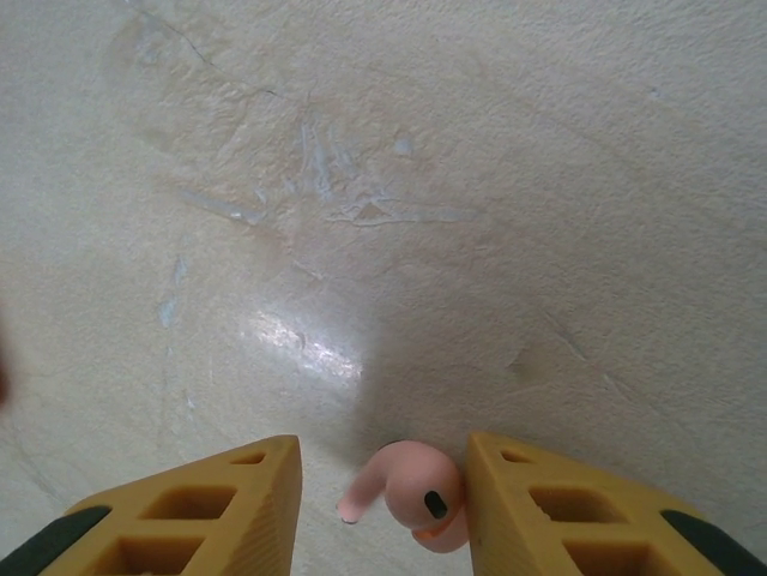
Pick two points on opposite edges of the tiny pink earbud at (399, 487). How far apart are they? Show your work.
Real size ≈ 2.4 cm
Opposite edges: (358, 473), (464, 509)
Size in the image = √((464 - 358)² + (509 - 473)²) = 112 px
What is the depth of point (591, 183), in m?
0.080
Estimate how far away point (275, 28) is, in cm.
9.8
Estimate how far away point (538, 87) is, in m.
0.081
